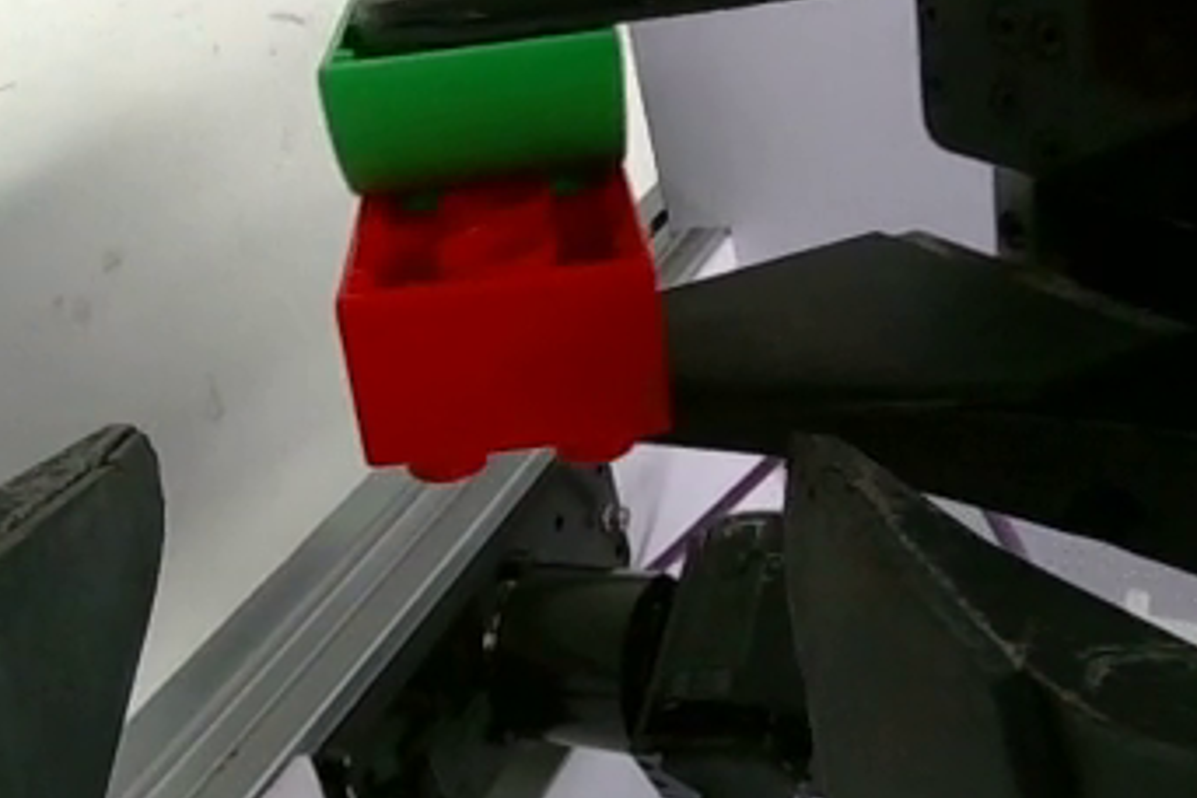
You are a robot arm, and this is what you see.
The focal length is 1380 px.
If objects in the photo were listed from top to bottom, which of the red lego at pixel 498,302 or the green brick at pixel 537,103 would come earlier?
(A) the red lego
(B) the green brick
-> (B)
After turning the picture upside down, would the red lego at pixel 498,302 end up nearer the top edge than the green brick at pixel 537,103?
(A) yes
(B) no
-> (A)
